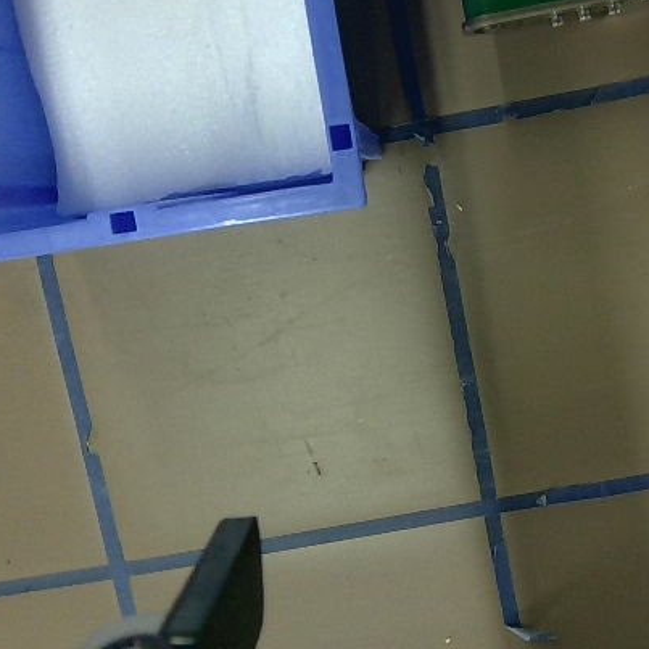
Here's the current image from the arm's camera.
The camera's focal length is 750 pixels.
### Sideways move to line up with the white foam sheet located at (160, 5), please. Use a full sentence.
The left/right gap between the gripper fingers and the white foam sheet measures 6.2 in to the left.

### What vertical jog, in the gripper's own frame, puts the fingertips in line with the white foam sheet? Use a full sentence.
In the gripper's frame, the white foam sheet sits relative to its pointing line, up or down, at 6.7 in up.

### Distance the end effector must still advance to draw even with the white foam sheet? Use a full sentence.
Along the gripper's pointing direction, the white foam sheet lies ahead of the fingertips by 10.3 in.

